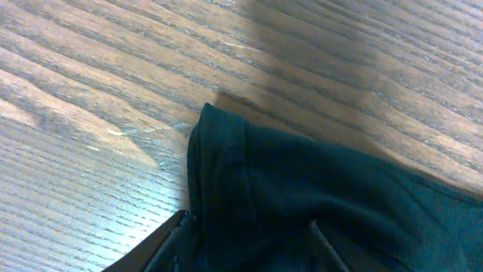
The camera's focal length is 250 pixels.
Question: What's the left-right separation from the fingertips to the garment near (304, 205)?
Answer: Right: 1.2 in

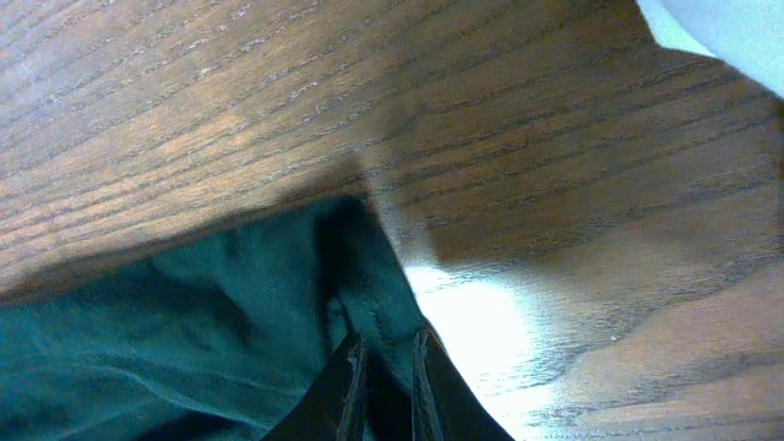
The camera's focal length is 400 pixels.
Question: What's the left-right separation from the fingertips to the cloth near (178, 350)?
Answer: Left: 3.0 in

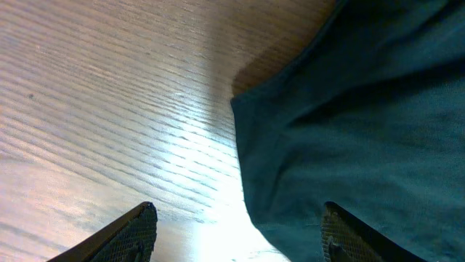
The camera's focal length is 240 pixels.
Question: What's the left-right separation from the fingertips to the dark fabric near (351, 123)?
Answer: Right: 2.9 in

